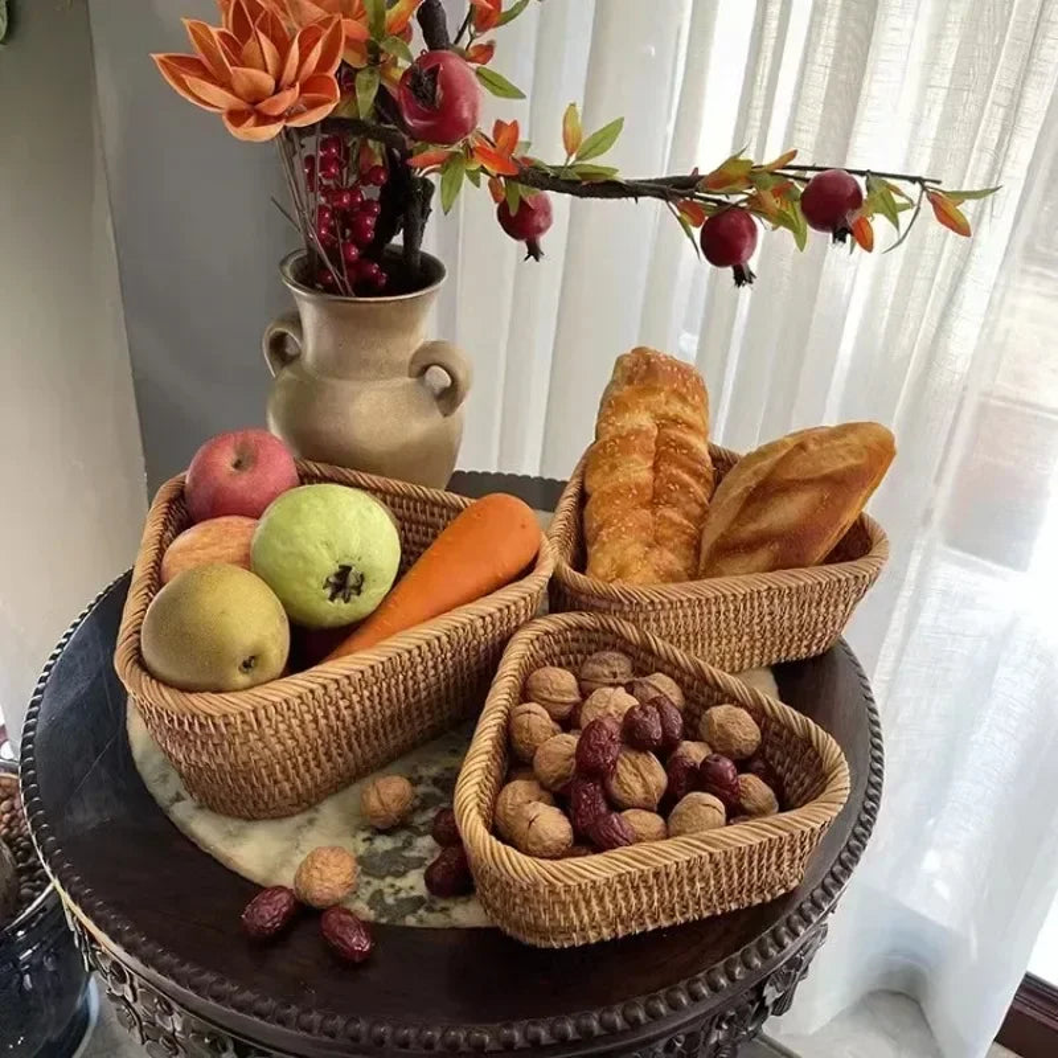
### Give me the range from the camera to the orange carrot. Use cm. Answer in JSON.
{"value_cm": 118}

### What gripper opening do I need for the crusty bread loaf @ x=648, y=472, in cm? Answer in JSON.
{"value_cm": 10}

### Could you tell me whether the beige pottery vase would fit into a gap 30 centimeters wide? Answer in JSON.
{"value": true}

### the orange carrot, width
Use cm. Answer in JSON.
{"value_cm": 5}

